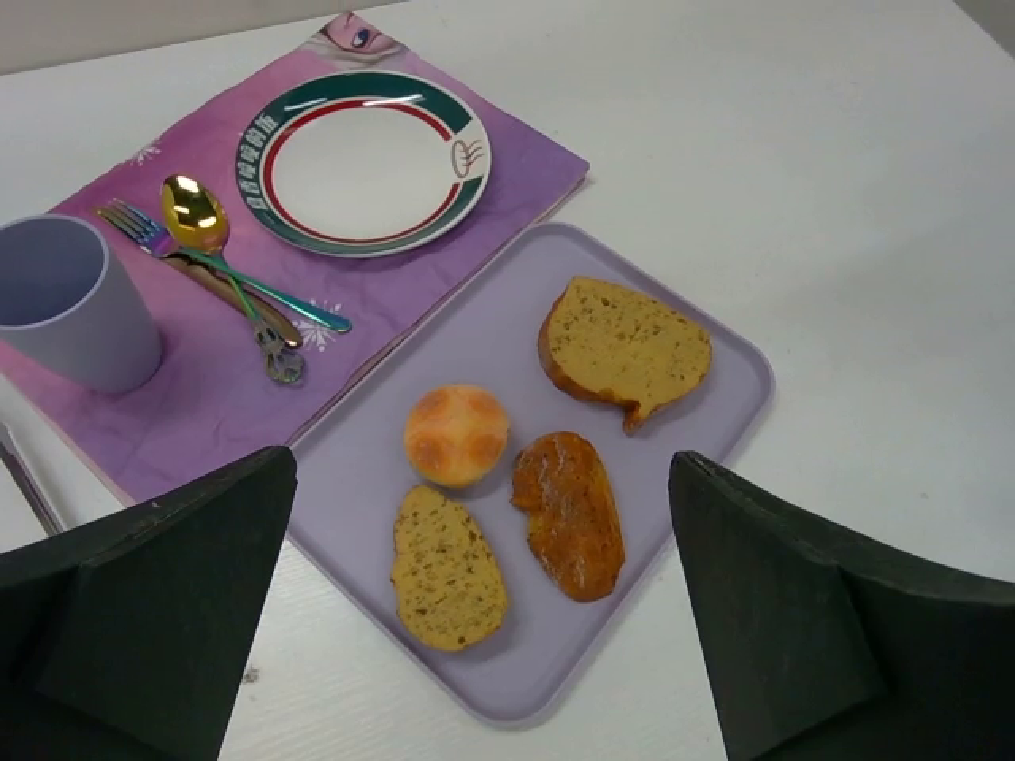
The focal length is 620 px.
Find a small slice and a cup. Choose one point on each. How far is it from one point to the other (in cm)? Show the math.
Small slice: at (446, 574), depth ≈ 35.2 cm
Cup: at (75, 316), depth ≈ 32.8 cm
Offset in the image plane ≈ 24.4 cm
Depth offset = 35.2 - 32.8 = 2.4 cm
Straight-line distance = √(offset in the image plane² + depth offset²) = √(24.4² + 2.4²) = 24.5 cm
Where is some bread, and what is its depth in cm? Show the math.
Position in the image: (614, 344)
Opposite edges: (552, 306), (686, 394)
Size in the image = √((686 - 552)² + (394 - 306)²) = 160 px
Physical size ≈ 10.9 cm
Distance from the camera = focal length × physical size / size in the image = 620 × 10.9 / 160 = 42.2 cm
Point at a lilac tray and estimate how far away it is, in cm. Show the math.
Position in the image: (478, 340)
Opposite edges: (383, 630), (644, 275)
Size in the image = √((644 - 383)² + (630 - 275)²) = 441 px
Physical size ≈ 30.8 cm
Distance from the camera = focal length × physical size / size in the image = 620 × 30.8 / 441 = 43.3 cm
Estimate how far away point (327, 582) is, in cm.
37.1
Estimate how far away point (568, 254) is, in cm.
48.1
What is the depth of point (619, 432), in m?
0.419
